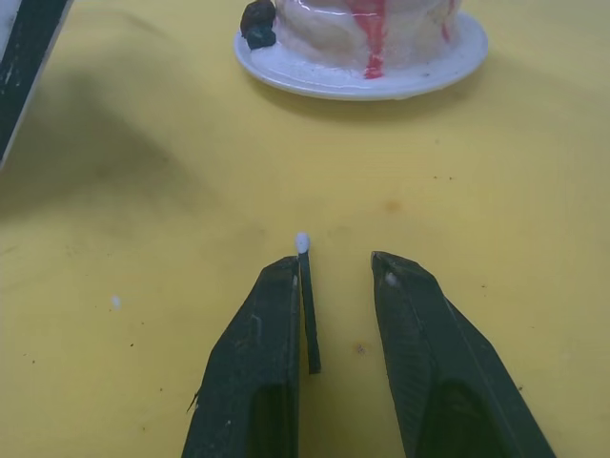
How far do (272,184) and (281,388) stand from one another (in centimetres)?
8.1

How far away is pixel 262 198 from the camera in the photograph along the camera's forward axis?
126 mm

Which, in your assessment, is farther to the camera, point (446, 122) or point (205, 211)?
point (446, 122)

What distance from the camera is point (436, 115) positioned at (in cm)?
15.5

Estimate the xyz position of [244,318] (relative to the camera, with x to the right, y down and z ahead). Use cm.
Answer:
(-1.2, 1.8, 7.4)

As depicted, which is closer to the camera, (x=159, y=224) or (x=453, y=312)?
(x=453, y=312)

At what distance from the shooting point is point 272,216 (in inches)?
4.74

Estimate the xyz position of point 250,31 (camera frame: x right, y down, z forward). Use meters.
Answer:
(-0.026, -0.093, 0.177)

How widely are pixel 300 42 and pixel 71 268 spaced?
124mm

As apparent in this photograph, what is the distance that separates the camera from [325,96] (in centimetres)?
14.7

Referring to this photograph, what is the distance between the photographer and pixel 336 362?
0.290ft

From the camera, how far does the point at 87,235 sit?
0.387 feet

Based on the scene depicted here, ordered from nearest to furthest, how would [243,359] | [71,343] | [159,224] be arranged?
[243,359], [71,343], [159,224]

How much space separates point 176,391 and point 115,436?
1.5 cm

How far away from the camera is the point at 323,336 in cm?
9.3

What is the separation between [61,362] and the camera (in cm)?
9.1

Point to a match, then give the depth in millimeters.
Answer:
[307,305], 98 millimeters
